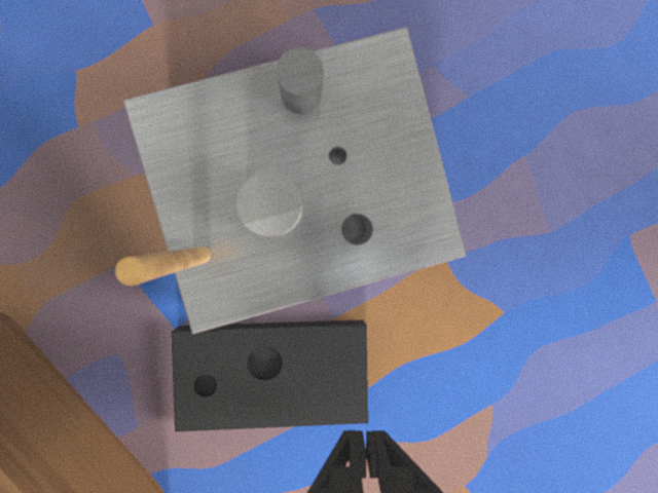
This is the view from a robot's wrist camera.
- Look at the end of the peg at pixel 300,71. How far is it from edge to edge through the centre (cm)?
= 1.2
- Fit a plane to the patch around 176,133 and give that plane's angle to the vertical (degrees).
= 90
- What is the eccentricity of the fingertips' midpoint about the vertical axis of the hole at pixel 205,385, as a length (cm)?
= 5.9
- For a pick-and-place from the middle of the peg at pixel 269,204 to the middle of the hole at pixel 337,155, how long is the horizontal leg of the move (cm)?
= 2.5
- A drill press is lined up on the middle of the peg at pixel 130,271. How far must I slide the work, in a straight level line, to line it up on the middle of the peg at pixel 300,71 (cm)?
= 5.6
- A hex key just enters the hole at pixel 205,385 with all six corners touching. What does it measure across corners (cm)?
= 0.9
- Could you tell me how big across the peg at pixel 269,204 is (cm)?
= 1.6
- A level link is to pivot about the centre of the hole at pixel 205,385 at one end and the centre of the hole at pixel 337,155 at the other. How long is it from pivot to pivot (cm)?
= 9.4
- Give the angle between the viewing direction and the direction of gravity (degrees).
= 4
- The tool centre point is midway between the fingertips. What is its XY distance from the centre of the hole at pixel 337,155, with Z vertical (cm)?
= 9.4
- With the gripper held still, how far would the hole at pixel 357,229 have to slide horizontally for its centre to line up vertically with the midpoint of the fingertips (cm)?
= 7.1
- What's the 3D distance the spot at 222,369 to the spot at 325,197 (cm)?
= 8.0
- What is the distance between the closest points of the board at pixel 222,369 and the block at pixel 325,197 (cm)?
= 0.7
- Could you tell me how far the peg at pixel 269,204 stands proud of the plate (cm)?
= 1.9
